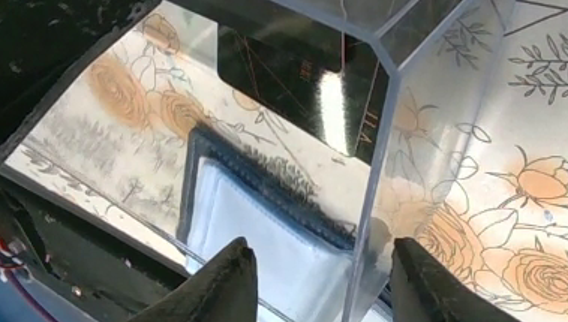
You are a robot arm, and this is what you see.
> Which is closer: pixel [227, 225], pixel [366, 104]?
pixel [366, 104]
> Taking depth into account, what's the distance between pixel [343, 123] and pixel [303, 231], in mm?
57
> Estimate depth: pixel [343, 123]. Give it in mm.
202
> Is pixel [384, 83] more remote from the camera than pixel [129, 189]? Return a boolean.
False
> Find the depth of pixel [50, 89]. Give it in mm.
166
